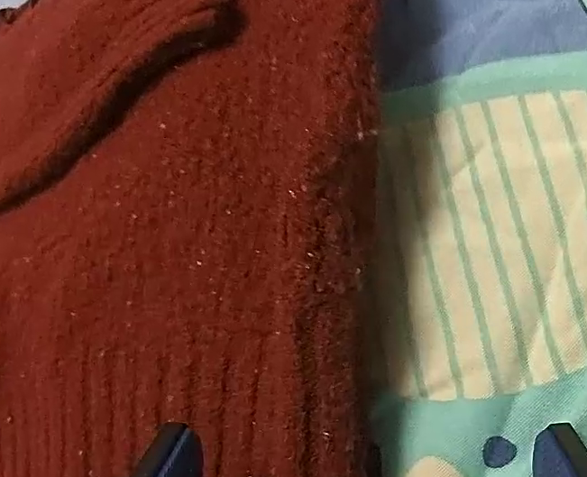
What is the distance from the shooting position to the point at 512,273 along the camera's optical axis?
12.8 cm

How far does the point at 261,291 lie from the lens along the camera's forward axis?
0.513 feet

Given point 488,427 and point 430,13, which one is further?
point 430,13

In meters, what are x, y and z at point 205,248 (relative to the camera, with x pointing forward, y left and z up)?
(0.173, 0.028, -0.003)

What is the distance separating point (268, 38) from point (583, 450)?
0.162 m

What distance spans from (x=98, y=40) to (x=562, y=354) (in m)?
0.243

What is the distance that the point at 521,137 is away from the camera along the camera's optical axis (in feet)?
0.450

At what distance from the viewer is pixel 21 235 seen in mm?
246

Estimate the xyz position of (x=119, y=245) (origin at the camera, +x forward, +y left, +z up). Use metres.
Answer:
(0.195, 0.063, -0.002)

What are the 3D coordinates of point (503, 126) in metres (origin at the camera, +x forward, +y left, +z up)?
(0.141, -0.056, 0.031)

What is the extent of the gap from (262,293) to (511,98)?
0.088 metres

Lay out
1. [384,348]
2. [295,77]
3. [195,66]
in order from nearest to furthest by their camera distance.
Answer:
[384,348] < [295,77] < [195,66]

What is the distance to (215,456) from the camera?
5.77 inches

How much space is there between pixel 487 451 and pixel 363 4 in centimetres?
12.0

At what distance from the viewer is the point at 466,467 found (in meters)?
0.119

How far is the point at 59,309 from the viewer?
20.7cm

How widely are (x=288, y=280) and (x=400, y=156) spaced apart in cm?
5.4

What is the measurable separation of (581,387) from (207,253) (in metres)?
0.113

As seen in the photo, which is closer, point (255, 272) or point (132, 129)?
point (255, 272)

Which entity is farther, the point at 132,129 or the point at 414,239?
the point at 132,129

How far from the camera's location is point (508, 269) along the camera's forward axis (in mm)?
129

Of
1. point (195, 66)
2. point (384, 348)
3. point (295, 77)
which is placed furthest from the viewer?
point (195, 66)

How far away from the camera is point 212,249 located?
171 millimetres
